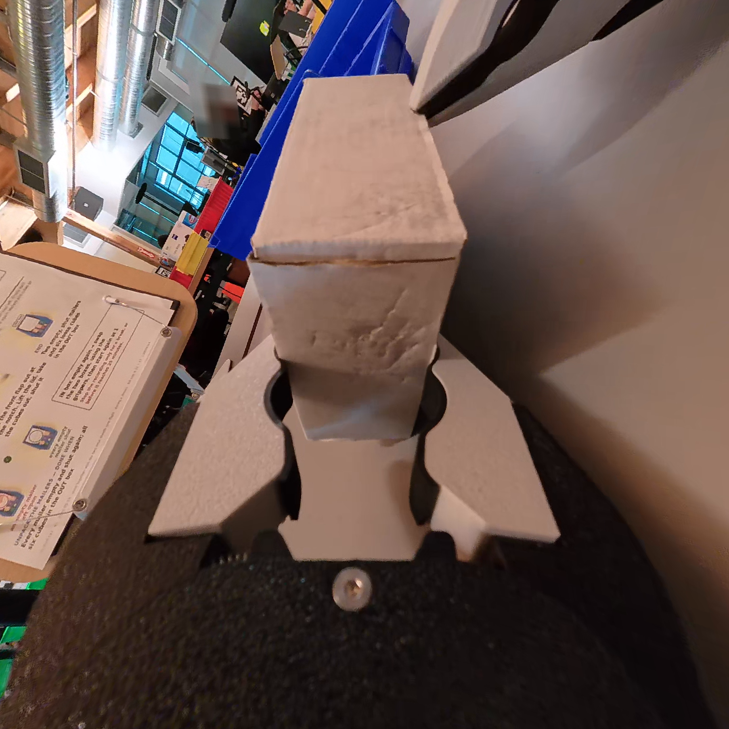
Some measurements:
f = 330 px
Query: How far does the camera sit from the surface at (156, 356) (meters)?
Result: ~0.356 metres
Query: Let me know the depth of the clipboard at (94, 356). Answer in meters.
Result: ~0.358 metres
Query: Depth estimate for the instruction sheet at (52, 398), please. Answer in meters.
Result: ~0.335 metres
